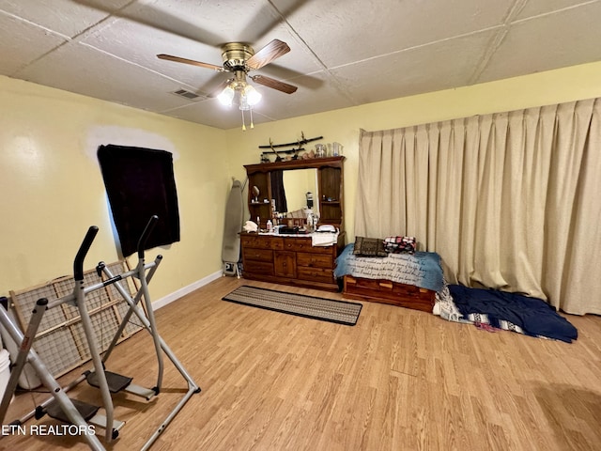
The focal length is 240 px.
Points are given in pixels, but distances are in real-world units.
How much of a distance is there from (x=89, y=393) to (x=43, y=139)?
216cm

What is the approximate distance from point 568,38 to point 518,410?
2646 millimetres

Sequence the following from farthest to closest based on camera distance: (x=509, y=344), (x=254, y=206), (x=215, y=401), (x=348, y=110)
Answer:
(x=254, y=206)
(x=348, y=110)
(x=509, y=344)
(x=215, y=401)

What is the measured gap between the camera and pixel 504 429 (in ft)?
4.60

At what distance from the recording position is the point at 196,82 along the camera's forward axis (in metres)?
2.17

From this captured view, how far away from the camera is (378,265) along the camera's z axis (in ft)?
9.26

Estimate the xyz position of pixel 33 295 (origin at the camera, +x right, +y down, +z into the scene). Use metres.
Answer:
(-2.25, 0.59, 2.01)

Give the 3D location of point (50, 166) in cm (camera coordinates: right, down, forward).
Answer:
(-226, -53, 215)

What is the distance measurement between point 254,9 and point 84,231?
2.50m

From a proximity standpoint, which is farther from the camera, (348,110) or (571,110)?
(348,110)

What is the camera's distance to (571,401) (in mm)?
1558

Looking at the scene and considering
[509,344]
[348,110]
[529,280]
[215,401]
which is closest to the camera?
[215,401]

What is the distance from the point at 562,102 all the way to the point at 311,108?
2.61m

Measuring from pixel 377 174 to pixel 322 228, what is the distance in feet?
3.42

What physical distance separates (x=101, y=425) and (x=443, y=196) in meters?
3.65

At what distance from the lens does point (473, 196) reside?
2.76 meters

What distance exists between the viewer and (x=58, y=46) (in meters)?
1.56

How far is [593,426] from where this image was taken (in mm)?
1406

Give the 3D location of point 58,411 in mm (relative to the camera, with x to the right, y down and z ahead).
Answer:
(-1532, 1175, 1509)

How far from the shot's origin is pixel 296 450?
1351 mm

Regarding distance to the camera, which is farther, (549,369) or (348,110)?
(348,110)

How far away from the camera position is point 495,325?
7.58 feet

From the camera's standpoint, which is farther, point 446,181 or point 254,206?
point 254,206
